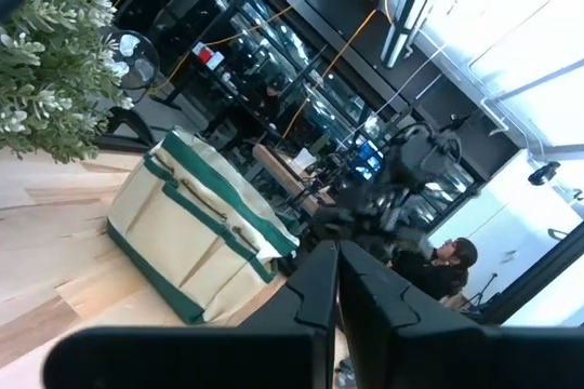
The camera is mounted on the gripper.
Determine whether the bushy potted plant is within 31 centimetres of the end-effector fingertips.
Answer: yes
